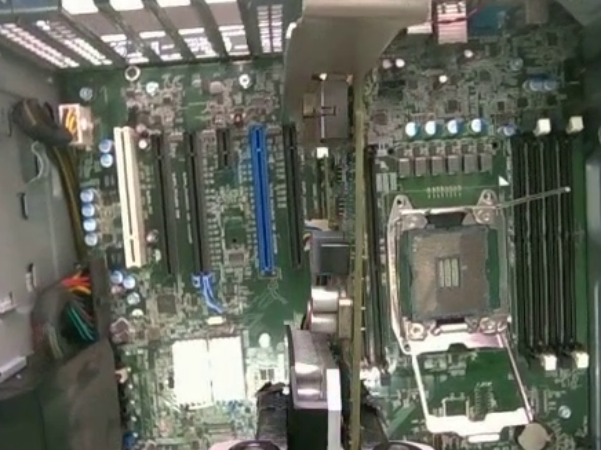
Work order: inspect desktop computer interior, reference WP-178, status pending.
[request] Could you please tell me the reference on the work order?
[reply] It is WP-178.
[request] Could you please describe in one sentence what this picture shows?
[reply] It shows the inside of a computer case from above, with a green circuit board carrying expansion slots, a processor socket and long dark slots on the right, and part of a gripper at the bottom.
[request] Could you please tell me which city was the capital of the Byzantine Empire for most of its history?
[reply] Constantinople was the capital of the Byzantine Empire for most of its history.
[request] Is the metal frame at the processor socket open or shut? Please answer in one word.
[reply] Open
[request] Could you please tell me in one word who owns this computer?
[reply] Unknown
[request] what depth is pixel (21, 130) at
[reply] 0.285 m
